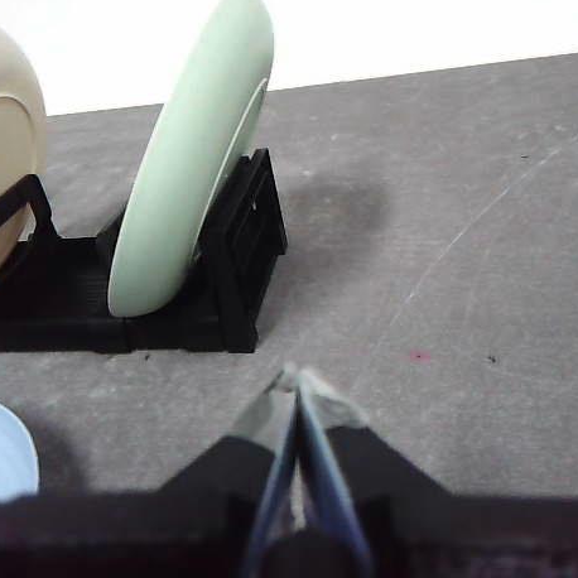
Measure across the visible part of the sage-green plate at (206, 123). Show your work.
Real size ≈ 17.5 cm
Opposite edges: (114, 315), (264, 6)
Size in pixels = √((264 − 114)² + (315 − 6)²) = 343 px
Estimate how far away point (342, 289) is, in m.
0.364
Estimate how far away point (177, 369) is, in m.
0.326
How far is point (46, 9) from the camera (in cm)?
74.2
